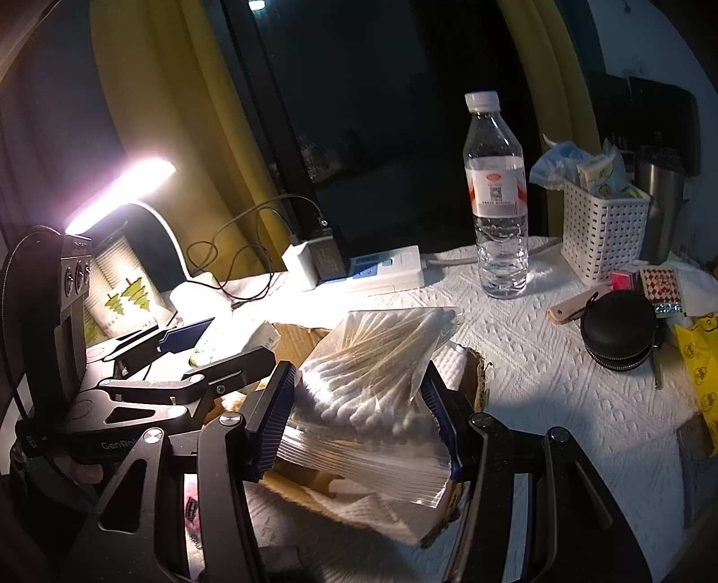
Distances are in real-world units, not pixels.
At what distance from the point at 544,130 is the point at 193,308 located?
3.132 ft

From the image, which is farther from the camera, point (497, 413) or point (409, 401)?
point (497, 413)

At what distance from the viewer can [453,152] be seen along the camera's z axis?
0.670m

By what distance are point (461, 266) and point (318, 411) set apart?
32.4 cm

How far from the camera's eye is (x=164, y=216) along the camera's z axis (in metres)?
0.481

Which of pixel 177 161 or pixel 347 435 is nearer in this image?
pixel 347 435

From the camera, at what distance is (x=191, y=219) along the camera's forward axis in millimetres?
492

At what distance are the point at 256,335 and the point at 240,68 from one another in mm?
731

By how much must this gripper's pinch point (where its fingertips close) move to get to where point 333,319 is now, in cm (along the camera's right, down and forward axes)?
(-2.9, -0.3, 22.7)

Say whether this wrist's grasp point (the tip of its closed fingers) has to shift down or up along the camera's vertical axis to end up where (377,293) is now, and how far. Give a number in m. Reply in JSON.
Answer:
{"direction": "up", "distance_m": 0.036}

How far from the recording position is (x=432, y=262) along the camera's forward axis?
0.385 metres

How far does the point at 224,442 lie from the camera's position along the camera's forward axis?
0.062 meters

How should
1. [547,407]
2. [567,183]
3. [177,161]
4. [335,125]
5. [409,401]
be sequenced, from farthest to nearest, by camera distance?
[335,125]
[177,161]
[567,183]
[547,407]
[409,401]

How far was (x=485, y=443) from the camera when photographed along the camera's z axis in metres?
0.062

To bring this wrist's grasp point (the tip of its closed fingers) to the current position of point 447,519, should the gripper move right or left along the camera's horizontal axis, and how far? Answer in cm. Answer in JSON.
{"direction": "right", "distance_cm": 4.3}

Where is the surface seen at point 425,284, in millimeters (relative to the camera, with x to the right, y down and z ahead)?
(93, -12, 357)

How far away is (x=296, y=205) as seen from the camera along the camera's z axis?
632mm

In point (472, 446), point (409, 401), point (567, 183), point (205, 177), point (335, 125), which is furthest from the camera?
point (335, 125)

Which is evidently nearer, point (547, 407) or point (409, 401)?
point (409, 401)

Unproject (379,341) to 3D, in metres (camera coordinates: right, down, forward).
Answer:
(0.011, 0.021, 0.118)

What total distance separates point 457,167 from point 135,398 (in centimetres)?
82.6

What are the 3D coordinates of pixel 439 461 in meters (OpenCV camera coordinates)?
(0.030, 0.059, 0.081)

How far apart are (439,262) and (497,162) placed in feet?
0.623

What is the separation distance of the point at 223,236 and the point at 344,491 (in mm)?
535

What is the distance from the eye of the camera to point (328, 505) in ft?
0.383

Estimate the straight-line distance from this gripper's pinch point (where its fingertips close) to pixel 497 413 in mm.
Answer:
145

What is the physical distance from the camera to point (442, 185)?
28.37 inches
